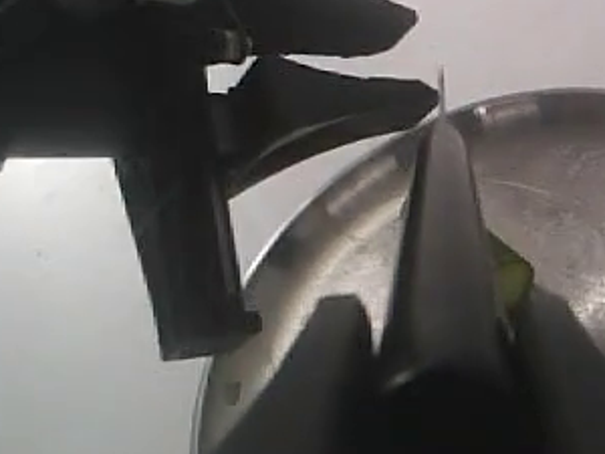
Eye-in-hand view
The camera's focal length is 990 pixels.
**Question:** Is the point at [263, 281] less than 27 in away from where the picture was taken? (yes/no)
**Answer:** Yes

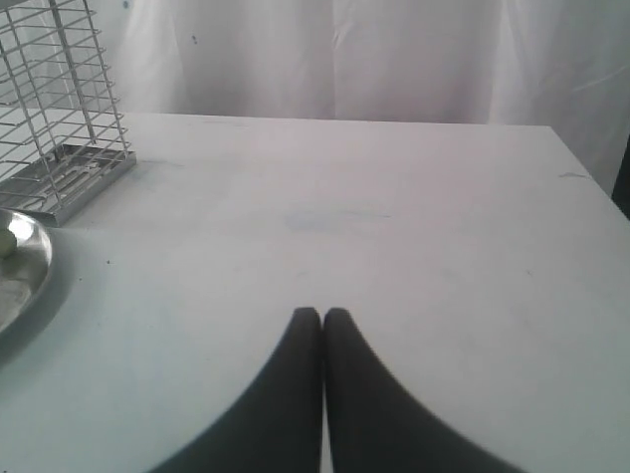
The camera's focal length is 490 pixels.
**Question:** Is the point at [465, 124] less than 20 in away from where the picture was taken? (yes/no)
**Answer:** No

